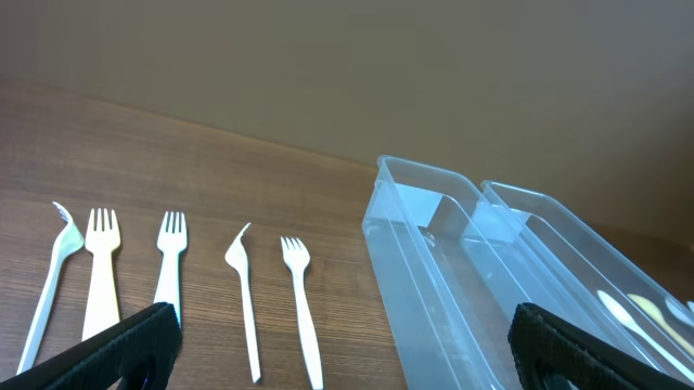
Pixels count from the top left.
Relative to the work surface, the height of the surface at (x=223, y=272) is 0.0 in.
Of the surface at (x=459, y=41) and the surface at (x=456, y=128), the surface at (x=456, y=128) is lower.
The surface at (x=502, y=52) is 10.0 in above the work surface.
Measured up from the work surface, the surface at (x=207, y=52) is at 4.6 in.
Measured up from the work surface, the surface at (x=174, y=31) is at 5.2 in.
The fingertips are 7.0 in off the work surface.
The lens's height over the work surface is 9.9 in.
